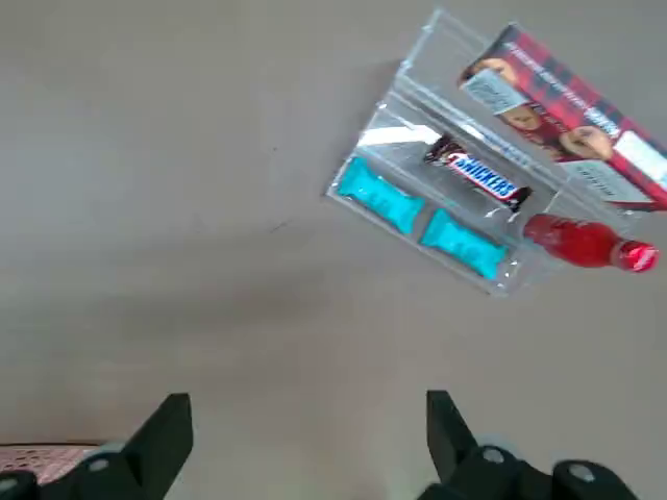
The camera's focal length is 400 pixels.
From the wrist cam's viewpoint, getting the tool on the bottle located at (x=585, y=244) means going up.
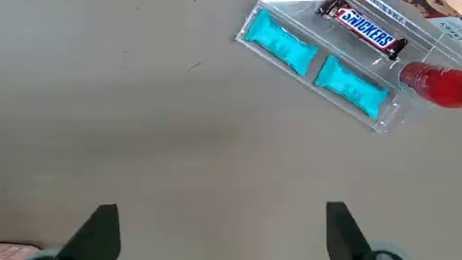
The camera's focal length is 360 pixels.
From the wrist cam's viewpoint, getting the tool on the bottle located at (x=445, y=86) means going up.
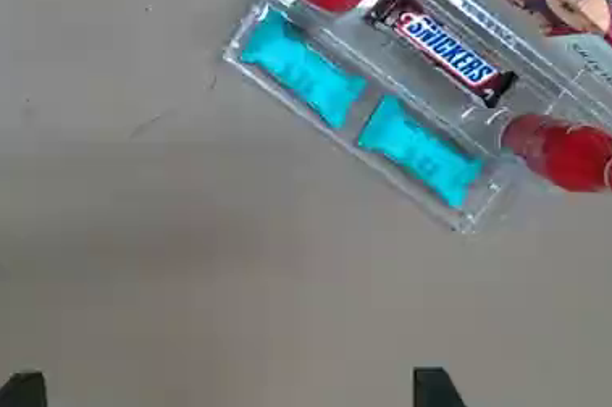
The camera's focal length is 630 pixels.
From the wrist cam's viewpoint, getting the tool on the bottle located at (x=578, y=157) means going up.
